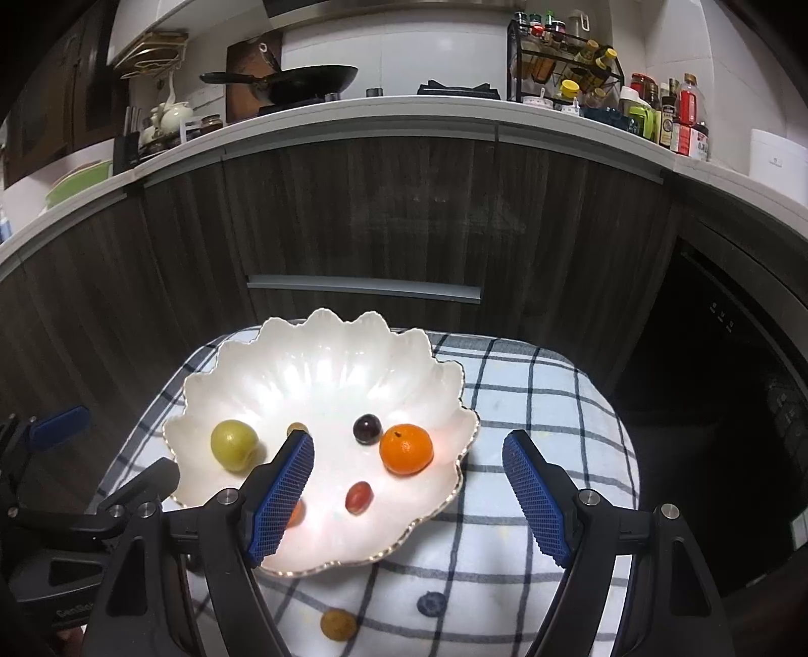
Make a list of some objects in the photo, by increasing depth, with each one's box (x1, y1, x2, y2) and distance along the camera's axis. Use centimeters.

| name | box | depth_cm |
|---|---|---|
| blueberry | [417, 591, 447, 618] | 16.7 |
| red grape | [345, 481, 373, 515] | 23.2 |
| green jujube fruit | [211, 419, 259, 472] | 23.5 |
| dark purple grape | [353, 414, 382, 446] | 28.1 |
| white scalloped bowl | [164, 308, 479, 577] | 35.3 |

